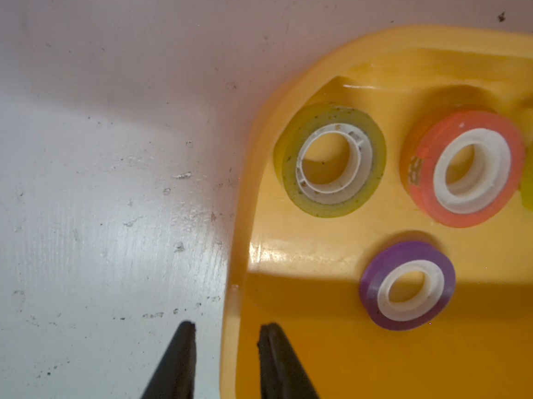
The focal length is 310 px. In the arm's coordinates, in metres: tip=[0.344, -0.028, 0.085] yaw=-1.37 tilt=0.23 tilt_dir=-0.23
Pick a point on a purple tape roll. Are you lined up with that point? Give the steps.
Purple tape roll: pixel (405, 257)
Where the gripper would land: (223, 322)
Offset right in the image ≈ 0.109 m
Offset up in the image ≈ -0.018 m, ignoring height (the point only appears above the landing spot because of the viewpoint)
Image right, in the arm's axes = (cos(yaw), sin(yaw)) = (cos(-1.37), sin(-1.37)) = (0.199, -0.980)
Image up, in the arm's axes = (-sin(yaw), cos(yaw)) = (0.980, 0.199)
Move = offset right × image right + offset up × image up = 0.109 × (0.199, -0.980) + (-0.018) × (0.980, 0.199) = (0.004, -0.110) m
New position = tip + move = (0.344, -0.028) + (0.004, -0.110) = (0.348, -0.138) m
Length of the move = √(0.004² + (-0.110)²) = 0.110 m
Lined up (within 0.02 m)? 0.110 ≥ 0.02, so no
